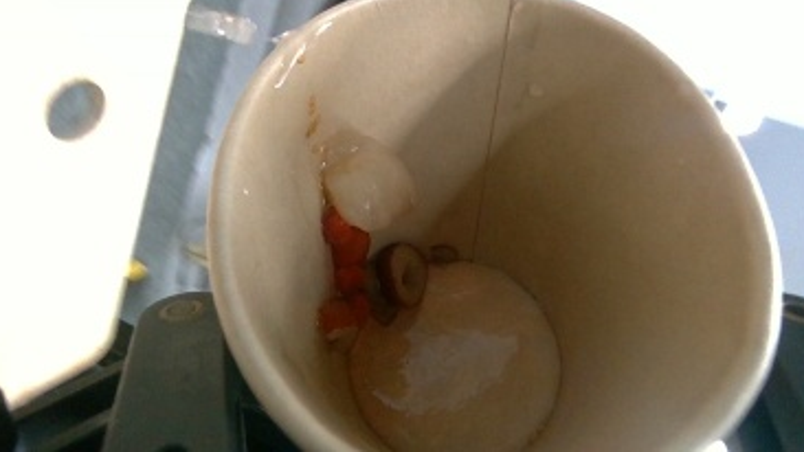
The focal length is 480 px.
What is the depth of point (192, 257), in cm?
167.3
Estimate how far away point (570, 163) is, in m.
0.107
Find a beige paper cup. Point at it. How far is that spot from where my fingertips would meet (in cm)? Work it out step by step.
Where the fingertips would meet: pixel (456, 216), depth ≈ 11.2 cm
Beige paper cup: pixel (556, 137), depth ≈ 10.7 cm
Forward = object depth − fingertip depth = 10.7 − 11.2 = -0.5 cm
Right of the fingertips ≈ 2.2 cm
Down from the fingertips ≈ -1.8 cm
Straight-line distance = √(forward² + right² + down²) = √((-0.5)² + 2.2² + (-1.8)²) = 2.9 cm
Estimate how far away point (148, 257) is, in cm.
144.8
